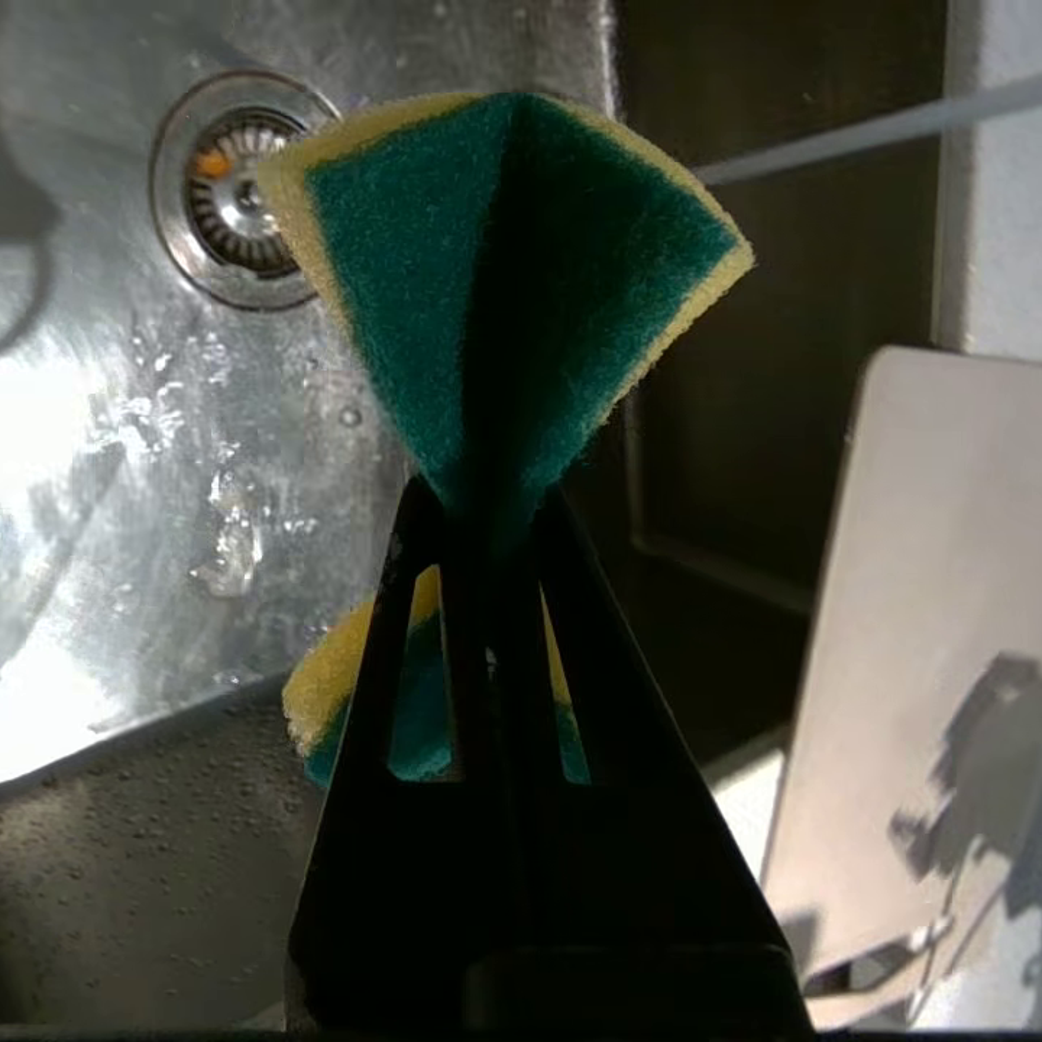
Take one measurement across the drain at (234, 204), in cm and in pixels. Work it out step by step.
Actual size: about 11.4 cm
Edge pixels: (222, 301), (252, 71)
Apparent size = sqrt((252 - 222)^2 + (301 - 71)^2) = 232 px
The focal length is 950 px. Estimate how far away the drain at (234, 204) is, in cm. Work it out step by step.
Distance = focal length * actual size / apparent size = 950 * 11.4 / 232 = 46.7 cm
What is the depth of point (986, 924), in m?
0.590
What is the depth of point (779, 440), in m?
0.546
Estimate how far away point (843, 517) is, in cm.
42.2
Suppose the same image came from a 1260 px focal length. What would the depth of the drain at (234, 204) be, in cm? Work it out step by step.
Distance = focal length * actual size / apparent size = 1260 * 11.4 / 232 = 61.9 cm
